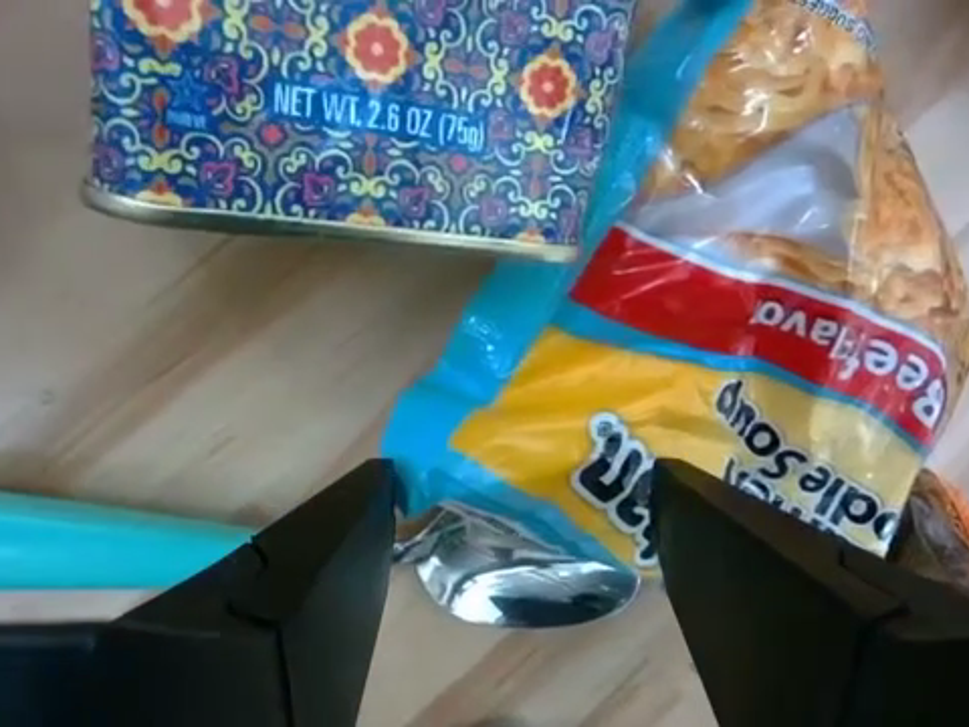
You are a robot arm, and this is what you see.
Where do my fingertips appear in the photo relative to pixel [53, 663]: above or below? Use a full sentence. The fingertips appear above pixel [53, 663] in the photo.
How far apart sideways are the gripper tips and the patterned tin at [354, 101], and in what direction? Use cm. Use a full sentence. Measured sideways from the fingers, the position of the patterned tin at [354, 101] is 2 centimetres to the left.
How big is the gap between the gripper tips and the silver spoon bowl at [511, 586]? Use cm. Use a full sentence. The distance separating the silver spoon bowl at [511, 586] from the fingertips is 5 centimetres.
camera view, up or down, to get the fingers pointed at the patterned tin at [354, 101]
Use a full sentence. Going by the hand-eye camera, the hand must shift toward the patterned tin at [354, 101] up.
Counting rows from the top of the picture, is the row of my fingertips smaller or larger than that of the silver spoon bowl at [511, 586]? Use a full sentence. The row number is smaller for the fingertips.
